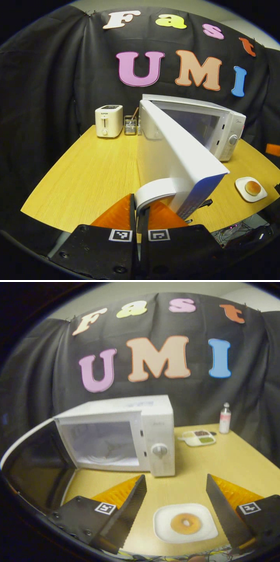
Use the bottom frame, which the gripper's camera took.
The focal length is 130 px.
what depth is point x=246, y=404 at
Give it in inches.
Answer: 25.1 in
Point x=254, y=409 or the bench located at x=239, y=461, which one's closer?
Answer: the bench located at x=239, y=461
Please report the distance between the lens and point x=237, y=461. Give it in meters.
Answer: 0.359 m
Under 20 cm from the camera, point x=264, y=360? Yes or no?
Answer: no
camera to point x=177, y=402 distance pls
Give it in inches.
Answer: 28.4 in
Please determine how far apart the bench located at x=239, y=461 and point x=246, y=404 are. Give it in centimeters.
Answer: 57.3 cm
